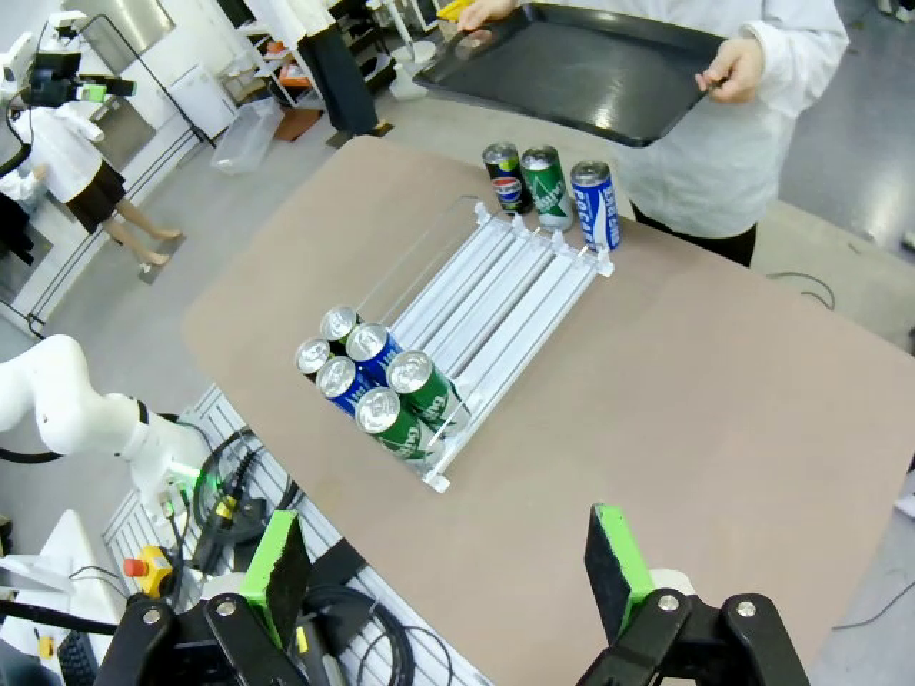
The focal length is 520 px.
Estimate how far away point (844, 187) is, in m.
1.581
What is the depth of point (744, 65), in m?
0.453
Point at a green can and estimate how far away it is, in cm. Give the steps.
Position in the image: (382, 418)
Endpoints: (381, 442), (410, 413)
Size in pixels = √((410 − 381)² + (442 − 413)²) = 41 px
Real size ≈ 4.4 cm
Depth = focal length × real size / size in pixels = 520 × 4.4 / 41 = 55.8 cm
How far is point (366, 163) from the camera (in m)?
1.026
